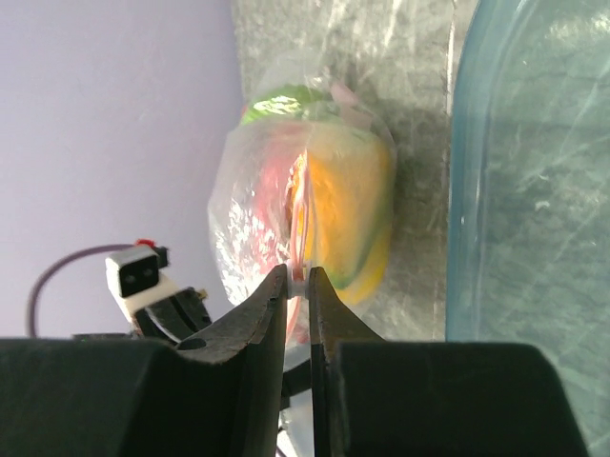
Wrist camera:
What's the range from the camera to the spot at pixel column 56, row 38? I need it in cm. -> 56.8 centimeters
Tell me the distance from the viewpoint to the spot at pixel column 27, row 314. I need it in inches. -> 26.2 inches
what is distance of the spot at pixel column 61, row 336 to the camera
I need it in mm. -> 705 millimeters
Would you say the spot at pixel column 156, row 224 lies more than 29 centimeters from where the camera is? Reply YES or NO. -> YES
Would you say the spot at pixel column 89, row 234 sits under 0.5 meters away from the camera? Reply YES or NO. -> NO
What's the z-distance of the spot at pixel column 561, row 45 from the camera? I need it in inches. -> 6.7 inches
